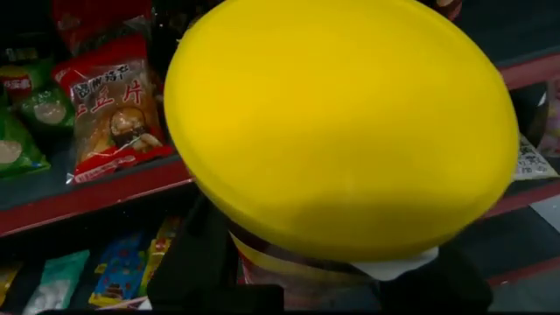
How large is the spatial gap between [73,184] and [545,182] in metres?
1.115

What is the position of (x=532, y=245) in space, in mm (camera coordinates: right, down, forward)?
(940, 314, 1062)

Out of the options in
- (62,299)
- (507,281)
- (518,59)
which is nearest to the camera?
(518,59)

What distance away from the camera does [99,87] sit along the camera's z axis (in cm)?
53.0

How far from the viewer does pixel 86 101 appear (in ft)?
1.736

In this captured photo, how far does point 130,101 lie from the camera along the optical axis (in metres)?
0.503

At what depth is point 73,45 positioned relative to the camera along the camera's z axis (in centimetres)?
59.4

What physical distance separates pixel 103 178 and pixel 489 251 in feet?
4.180

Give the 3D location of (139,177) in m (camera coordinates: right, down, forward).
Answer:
(-0.232, 0.026, 0.470)

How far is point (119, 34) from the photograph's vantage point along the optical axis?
1.941 ft

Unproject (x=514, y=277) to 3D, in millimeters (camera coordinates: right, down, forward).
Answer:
(850, 423, 1032)

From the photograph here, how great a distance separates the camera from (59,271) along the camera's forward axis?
87.0 cm

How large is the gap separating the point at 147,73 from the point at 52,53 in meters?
0.222

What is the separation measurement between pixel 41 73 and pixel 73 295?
626 mm

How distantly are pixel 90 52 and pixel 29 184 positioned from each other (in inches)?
11.03

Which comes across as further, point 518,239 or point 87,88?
point 518,239

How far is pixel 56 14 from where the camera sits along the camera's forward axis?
57.7 centimetres

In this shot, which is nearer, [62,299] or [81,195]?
[81,195]

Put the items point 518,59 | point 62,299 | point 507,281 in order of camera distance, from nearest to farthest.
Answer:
point 518,59 < point 62,299 < point 507,281

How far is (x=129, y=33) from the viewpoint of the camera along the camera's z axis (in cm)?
59.1

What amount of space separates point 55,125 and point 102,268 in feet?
1.523

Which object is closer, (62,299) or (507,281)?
(62,299)

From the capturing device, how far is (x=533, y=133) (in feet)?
2.773
